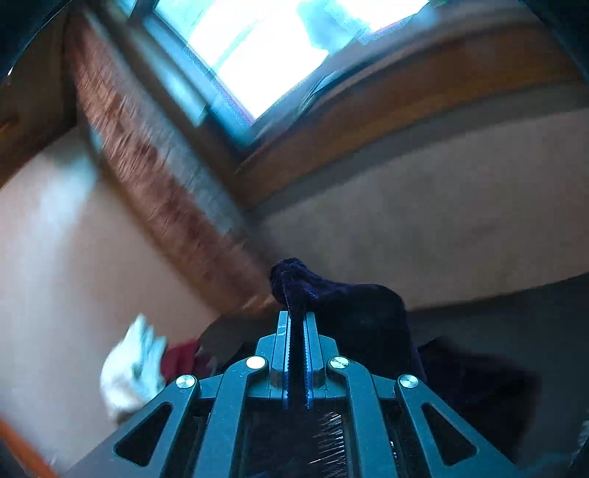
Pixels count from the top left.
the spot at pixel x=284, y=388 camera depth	70 mm
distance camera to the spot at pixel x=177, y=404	52 mm
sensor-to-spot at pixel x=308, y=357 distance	82 mm
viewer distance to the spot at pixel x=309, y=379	71 mm
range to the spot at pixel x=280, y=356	83 mm
